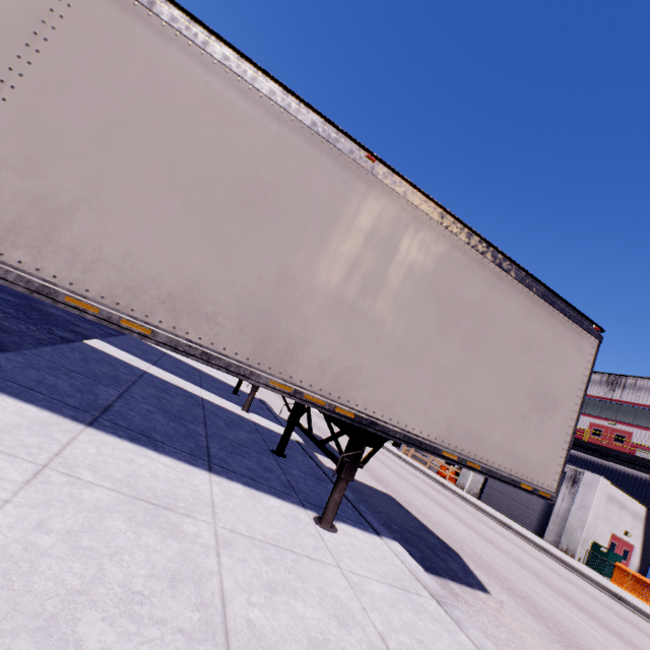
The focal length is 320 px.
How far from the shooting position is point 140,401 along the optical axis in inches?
179

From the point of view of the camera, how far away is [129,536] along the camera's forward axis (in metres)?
1.95

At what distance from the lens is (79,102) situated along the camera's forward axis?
2.67 metres

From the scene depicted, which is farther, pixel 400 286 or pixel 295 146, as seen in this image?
pixel 400 286

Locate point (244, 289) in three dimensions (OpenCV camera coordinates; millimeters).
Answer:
(-786, -341, 3162)

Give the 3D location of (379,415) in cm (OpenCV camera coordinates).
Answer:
(62, 104, 373)

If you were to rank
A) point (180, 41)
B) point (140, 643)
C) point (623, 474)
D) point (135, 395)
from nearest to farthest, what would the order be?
1. point (140, 643)
2. point (180, 41)
3. point (135, 395)
4. point (623, 474)

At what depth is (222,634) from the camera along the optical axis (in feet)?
5.40

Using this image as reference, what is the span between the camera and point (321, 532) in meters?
3.50

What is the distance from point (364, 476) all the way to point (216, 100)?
987 centimetres

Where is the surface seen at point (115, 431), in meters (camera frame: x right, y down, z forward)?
(-2.09, 1.06, 3.23)

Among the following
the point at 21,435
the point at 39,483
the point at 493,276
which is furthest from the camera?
the point at 493,276

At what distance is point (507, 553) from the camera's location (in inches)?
405

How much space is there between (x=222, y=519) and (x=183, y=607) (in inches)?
41.2

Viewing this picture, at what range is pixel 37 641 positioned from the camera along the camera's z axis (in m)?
1.20

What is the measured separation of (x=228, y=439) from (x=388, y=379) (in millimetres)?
2818

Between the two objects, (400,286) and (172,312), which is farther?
(400,286)

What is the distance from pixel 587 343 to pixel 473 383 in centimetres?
242

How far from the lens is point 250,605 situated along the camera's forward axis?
1932mm

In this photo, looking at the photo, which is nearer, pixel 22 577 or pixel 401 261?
pixel 22 577

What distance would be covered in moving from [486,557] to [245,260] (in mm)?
9436

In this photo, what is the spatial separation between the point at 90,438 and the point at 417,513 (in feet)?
28.2

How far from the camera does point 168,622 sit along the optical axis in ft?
5.09
